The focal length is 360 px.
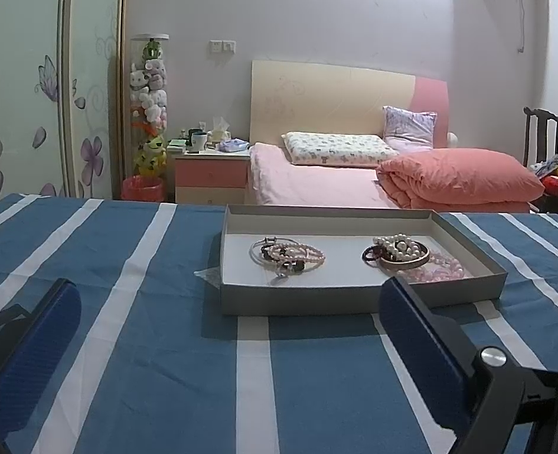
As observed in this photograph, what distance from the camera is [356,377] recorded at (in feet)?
0.874

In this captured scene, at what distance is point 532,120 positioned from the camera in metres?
2.240

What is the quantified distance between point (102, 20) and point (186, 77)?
68.3 cm

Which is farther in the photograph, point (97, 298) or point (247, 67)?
point (247, 67)

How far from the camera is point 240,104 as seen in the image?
7.454 feet

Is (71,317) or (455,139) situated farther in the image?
(455,139)

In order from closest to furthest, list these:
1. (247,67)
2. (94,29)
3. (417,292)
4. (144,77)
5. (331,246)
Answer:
(417,292) → (331,246) → (94,29) → (144,77) → (247,67)

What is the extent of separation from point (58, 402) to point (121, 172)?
2301 millimetres

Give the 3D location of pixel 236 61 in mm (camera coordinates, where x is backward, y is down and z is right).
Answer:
(-2159, -1060, -258)

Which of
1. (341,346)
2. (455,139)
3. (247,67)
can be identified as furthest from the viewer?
(455,139)

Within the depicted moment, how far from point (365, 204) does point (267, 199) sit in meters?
0.418

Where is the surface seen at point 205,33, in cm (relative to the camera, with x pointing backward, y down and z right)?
(-205.8, -123.6, -44.8)

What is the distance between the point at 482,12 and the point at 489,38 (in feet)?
0.726

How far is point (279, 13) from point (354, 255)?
2.141 m

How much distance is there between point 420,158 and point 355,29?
1250mm

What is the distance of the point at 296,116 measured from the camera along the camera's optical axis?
2278 millimetres

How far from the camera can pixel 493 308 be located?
0.349 meters

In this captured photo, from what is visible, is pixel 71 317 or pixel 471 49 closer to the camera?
pixel 71 317

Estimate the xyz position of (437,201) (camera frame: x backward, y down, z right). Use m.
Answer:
(-1.329, -0.085, 0.626)

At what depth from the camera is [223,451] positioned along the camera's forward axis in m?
0.195

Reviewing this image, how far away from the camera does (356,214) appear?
1.707ft

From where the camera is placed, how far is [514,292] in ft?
1.239

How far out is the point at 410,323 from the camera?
0.315 ft
